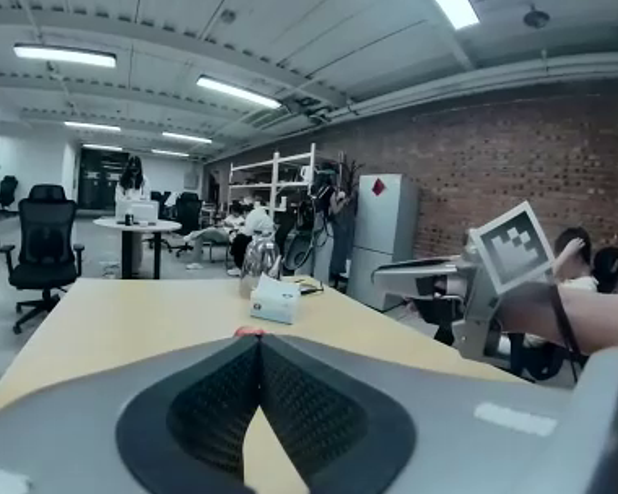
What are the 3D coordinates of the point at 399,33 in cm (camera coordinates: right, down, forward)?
(94.4, -191.9, 178.9)

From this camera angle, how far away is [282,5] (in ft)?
4.83

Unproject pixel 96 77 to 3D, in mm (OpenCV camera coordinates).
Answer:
(-2811, -2335, 2058)

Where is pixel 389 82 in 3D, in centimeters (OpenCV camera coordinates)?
(110.8, -203.8, 272.6)

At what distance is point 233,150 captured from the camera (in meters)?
4.68

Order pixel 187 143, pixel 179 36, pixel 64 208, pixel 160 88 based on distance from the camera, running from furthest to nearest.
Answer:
pixel 187 143 > pixel 160 88 > pixel 179 36 > pixel 64 208

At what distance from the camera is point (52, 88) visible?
1808 mm

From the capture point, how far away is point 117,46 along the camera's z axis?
5.209 feet

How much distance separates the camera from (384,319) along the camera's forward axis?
2.616 ft

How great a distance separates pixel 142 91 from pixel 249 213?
259.3cm

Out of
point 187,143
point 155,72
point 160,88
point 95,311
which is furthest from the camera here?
point 187,143

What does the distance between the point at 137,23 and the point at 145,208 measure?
1.87m

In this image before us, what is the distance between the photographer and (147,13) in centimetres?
127.6

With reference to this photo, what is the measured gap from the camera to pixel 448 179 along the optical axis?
2.55 m

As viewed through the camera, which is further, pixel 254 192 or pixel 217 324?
pixel 254 192

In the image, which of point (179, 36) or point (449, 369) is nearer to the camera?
point (449, 369)

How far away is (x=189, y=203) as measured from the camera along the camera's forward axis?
381.3cm

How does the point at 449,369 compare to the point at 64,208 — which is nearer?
the point at 449,369

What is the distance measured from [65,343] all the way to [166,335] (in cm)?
22.5

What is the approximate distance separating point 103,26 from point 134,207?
1.78 m

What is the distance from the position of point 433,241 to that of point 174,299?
8.955ft

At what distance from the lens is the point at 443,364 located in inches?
21.95

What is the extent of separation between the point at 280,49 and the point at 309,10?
660mm
